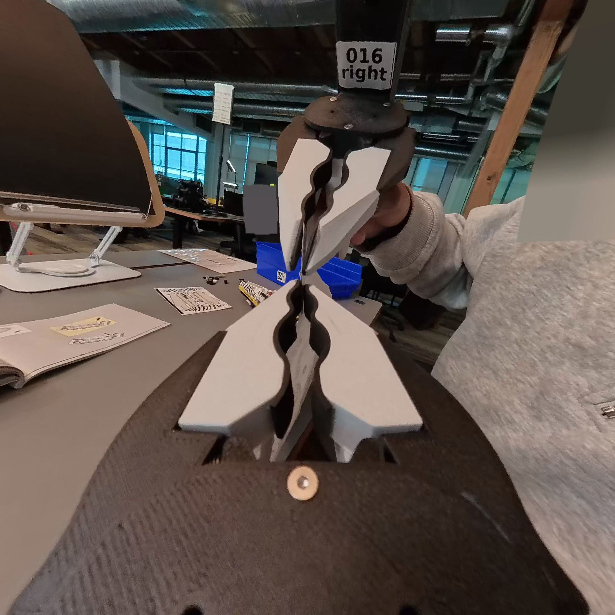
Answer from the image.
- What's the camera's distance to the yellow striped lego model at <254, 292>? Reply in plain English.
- The range from the camera to the yellow striped lego model at <254, 292> is 53 cm.
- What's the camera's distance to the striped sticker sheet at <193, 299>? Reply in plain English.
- The range from the camera to the striped sticker sheet at <193, 299> is 55 cm.
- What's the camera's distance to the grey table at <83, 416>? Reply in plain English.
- The range from the camera to the grey table at <83, 416> is 24 cm.
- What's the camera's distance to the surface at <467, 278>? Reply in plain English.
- The range from the camera to the surface at <467, 278> is 37 cm.
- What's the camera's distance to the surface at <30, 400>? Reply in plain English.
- The range from the camera to the surface at <30, 400> is 25 cm.
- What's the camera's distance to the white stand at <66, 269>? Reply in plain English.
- The range from the camera to the white stand at <66, 269> is 53 cm.
